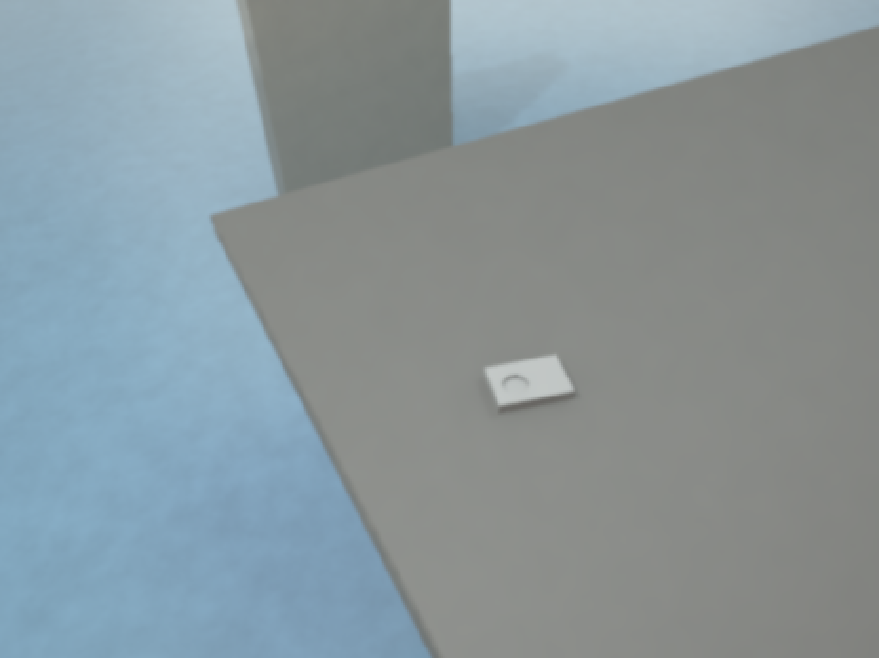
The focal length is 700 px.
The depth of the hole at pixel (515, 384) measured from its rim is 0.4 cm.
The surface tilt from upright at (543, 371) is 90 deg.
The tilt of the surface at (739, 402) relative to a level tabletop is 0 deg.
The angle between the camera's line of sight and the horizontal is 43 deg.
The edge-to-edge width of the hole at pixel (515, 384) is 2.1 cm.
